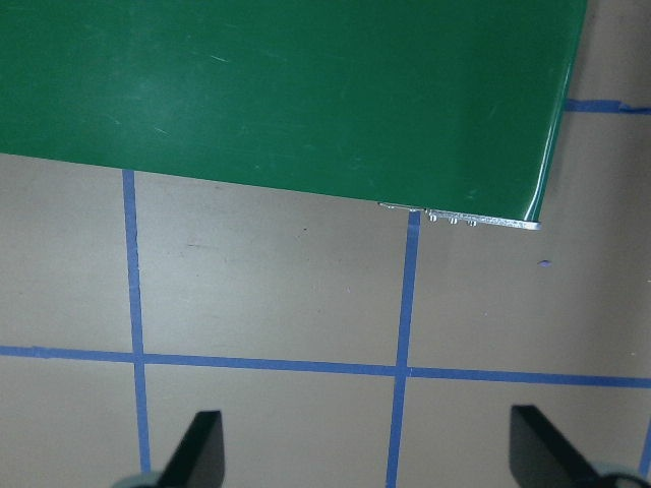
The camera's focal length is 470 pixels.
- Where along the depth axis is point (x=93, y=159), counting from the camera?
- approx. 32.8 centimeters
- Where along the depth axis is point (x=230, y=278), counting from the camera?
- approx. 42.1 centimeters
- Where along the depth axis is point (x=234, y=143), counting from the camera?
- approx. 32.2 centimeters
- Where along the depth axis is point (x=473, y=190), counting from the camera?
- approx. 32.1 centimeters
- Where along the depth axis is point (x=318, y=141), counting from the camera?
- approx. 31.9 centimeters
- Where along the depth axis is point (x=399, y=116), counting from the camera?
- approx. 31.4 centimeters
